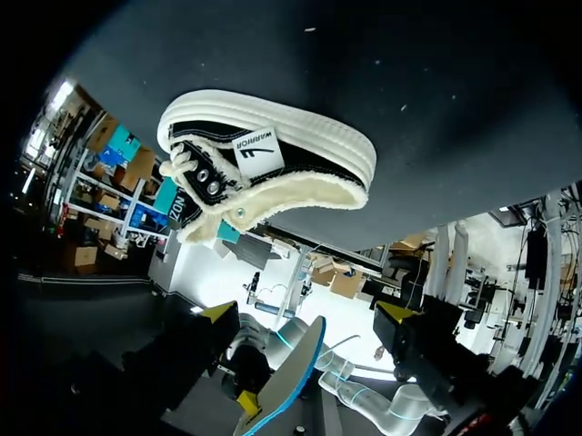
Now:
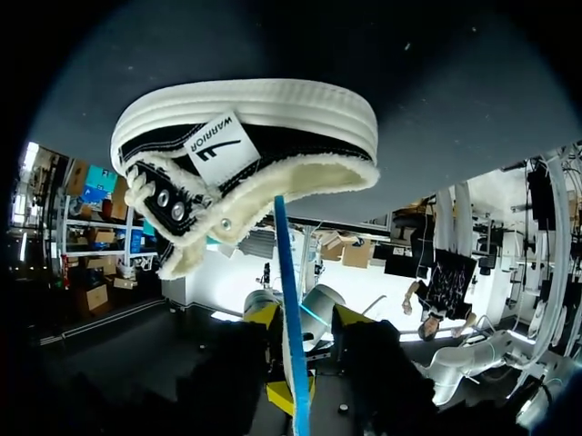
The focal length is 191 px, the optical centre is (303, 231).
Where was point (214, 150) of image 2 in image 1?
[253, 152]
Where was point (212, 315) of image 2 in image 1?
[191, 309]
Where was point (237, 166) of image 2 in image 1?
[267, 168]
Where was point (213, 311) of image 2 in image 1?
[193, 305]
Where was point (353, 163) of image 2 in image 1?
[348, 185]
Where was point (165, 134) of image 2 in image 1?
[215, 128]
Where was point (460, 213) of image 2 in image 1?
[455, 264]
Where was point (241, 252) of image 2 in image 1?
[235, 256]
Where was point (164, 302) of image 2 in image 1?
[147, 283]
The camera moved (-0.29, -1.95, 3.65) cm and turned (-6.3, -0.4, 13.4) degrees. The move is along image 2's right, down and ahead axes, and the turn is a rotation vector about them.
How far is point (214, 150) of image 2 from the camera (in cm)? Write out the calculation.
In image 1: (253, 152)
Lens distortion: too large to triangulate
Estimated depth: about 8.8 cm
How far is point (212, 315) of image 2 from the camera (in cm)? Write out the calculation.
In image 1: (191, 309)
Lens distortion: too large to triangulate
Estimated depth: about 325.8 cm
